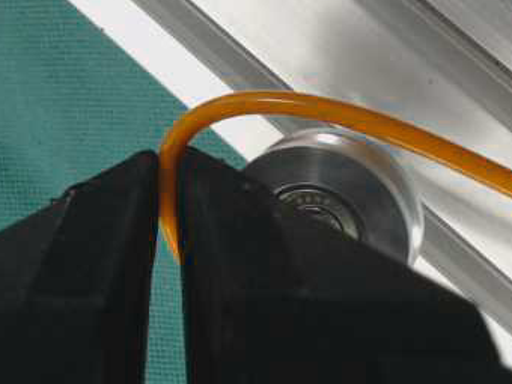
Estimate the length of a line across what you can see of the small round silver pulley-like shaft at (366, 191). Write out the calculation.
Real span ≈ 2.9 cm
Opposite edges: (270, 147), (423, 218)
Span in pixels = sqrt((423 - 270)^2 + (218 - 147)^2) = 169 px
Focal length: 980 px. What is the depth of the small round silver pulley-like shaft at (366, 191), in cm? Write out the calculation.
Depth = focal length * real span / span in pixels = 980 * 2.9 / 169 = 16.8 cm
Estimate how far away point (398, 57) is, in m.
0.184
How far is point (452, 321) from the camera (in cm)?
8.1
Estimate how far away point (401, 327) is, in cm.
8.0
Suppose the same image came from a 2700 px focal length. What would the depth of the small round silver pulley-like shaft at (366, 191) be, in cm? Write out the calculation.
Depth = focal length * real span / span in pixels = 2700 * 2.9 / 169 = 46.3 cm
